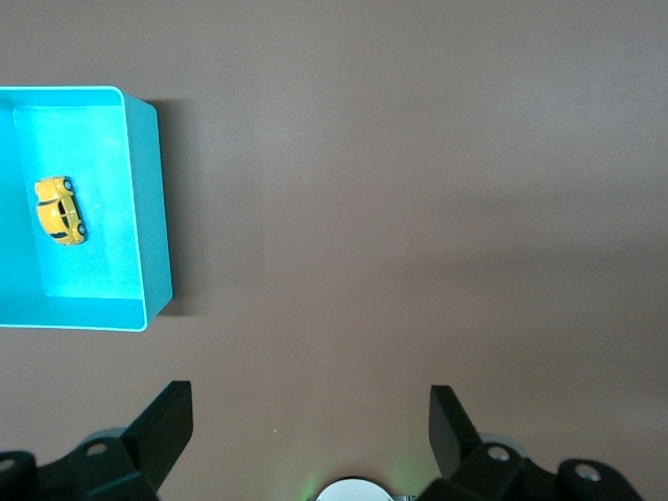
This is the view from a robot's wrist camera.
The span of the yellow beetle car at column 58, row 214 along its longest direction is 0.103 metres.
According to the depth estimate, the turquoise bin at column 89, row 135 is 0.603 metres from the camera.
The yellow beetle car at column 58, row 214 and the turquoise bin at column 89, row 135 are 0.127 metres apart.
